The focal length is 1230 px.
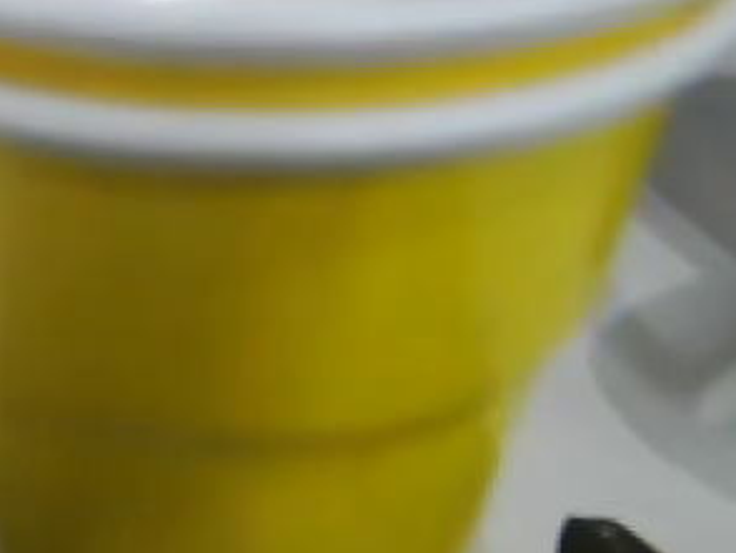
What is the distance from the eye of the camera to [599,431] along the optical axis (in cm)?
16.0

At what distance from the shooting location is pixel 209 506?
88mm

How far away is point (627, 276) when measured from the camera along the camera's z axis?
0.619 feet

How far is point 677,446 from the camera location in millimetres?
159

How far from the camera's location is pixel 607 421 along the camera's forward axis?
0.161 meters

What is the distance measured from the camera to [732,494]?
0.153m
